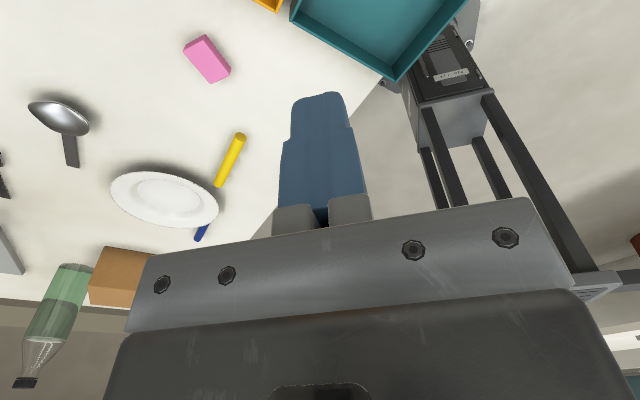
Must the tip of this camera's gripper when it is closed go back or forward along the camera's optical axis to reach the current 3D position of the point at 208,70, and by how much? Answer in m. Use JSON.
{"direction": "forward", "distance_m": 0.170}

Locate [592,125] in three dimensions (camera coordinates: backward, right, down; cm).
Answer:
(-137.5, 126.9, -34.7)

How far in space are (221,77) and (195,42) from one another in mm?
38

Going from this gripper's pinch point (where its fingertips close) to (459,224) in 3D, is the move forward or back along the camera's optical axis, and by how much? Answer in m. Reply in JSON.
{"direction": "back", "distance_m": 0.065}

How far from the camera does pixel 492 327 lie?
5.0cm

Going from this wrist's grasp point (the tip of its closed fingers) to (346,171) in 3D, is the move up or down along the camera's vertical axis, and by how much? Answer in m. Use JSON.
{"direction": "down", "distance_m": 0.022}

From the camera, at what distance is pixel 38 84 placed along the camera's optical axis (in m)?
0.320

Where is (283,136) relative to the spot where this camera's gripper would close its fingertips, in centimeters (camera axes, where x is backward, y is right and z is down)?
(-26.4, -5.1, -5.4)

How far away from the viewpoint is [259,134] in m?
0.388

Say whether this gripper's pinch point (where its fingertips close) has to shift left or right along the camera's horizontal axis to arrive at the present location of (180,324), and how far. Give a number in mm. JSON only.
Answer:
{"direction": "left", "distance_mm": 34}

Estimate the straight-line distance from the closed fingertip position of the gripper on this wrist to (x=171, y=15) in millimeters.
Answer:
240

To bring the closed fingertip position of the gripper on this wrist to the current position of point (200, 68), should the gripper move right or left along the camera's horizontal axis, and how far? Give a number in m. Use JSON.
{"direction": "left", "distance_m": 0.123}

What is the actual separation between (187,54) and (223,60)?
0.033 meters

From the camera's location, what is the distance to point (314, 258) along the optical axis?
2.63 inches

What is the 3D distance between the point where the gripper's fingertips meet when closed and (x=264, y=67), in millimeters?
223

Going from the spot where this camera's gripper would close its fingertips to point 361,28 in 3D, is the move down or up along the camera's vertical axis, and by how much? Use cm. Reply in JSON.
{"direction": "up", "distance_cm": 13.2}

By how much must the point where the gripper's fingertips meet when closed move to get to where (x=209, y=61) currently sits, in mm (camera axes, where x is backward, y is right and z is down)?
(-162, -112, -106)

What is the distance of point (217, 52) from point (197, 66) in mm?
24

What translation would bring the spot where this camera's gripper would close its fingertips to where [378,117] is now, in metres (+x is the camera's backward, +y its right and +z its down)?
(-1.173, 0.255, -0.334)

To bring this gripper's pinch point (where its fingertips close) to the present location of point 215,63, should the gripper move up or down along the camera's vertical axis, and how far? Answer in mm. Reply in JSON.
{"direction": "up", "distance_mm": 105}
